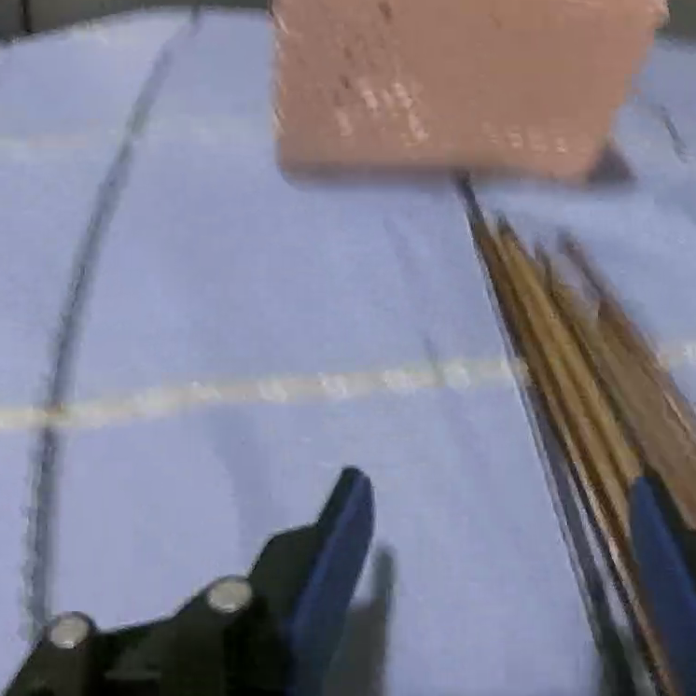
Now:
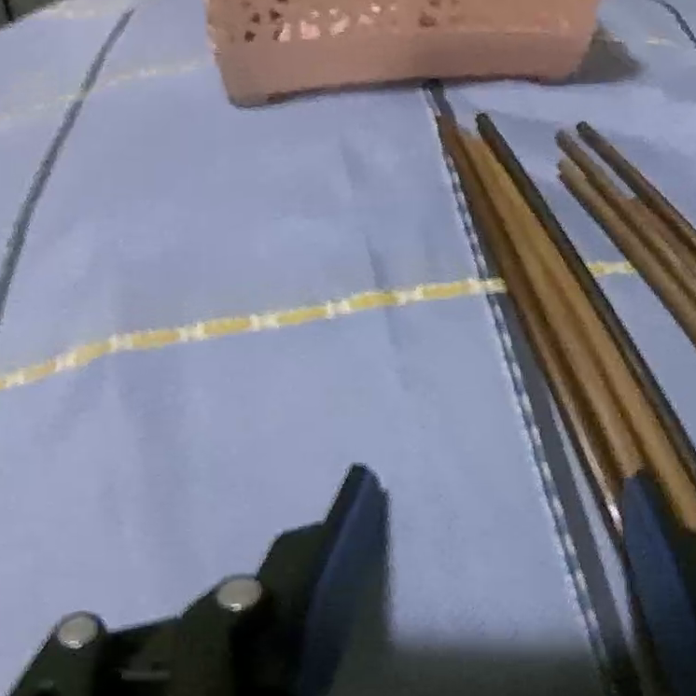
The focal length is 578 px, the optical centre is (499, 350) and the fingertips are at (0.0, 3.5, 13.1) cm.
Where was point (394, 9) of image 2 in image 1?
[440, 115]
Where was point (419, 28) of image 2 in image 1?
[459, 133]
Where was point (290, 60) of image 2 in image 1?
[343, 148]
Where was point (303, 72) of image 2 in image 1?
[352, 159]
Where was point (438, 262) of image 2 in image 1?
[476, 346]
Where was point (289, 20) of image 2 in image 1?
[348, 114]
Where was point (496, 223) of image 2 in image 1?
[522, 314]
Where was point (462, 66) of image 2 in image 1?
[489, 164]
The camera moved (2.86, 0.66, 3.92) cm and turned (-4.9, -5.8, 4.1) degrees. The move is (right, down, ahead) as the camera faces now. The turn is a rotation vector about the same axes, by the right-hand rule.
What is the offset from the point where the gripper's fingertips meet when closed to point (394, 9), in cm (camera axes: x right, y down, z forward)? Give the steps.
In image 1: (440, 115)
Lens distortion: too large to triangulate
Depth ≈ 18.3 cm
Right of the camera ≈ -3.9 cm
Down from the camera ≈ -12.5 cm
From the fingertips = (right, down, depth) − fingertips = (-3.9, -12.5, 18.3) − (0.0, 3.5, 13.1) = (-3.9, -16.0, 5.2) cm
Between the fingers? no
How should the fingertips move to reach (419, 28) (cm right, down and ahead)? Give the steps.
In image 1: (459, 133)
Lens distortion: too large to triangulate
Depth ≈ 19.2 cm
Right of the camera ≈ -3.0 cm
Down from the camera ≈ -12.1 cm
From the fingertips = (right, down, depth) − fingertips = (-3.0, -12.1, 19.2) − (0.0, 3.5, 13.1) = (-3.0, -15.6, 6.1) cm
Between the fingers? no
